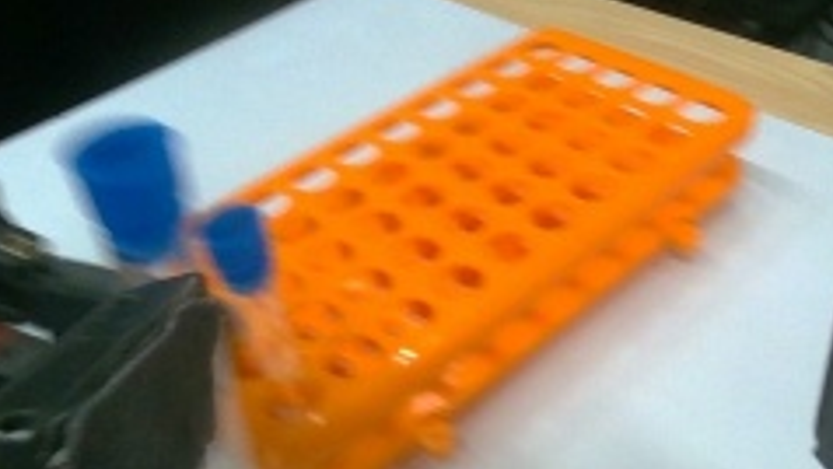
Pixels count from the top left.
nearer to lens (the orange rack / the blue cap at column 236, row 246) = the blue cap
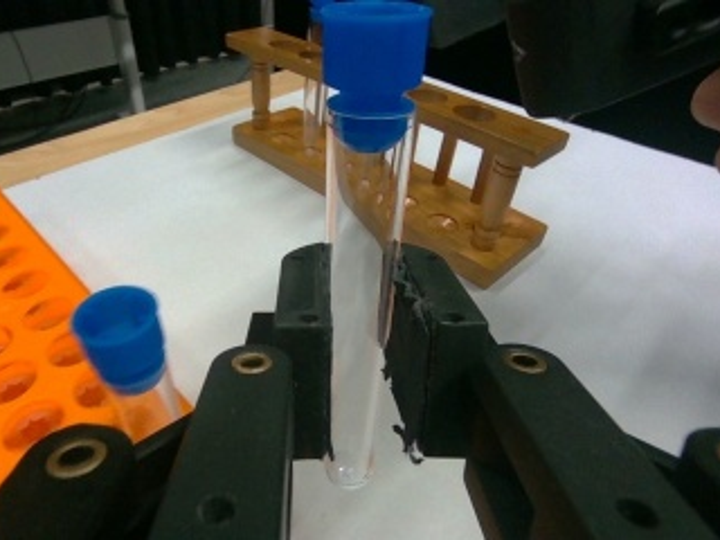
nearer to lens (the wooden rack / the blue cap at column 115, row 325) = the blue cap
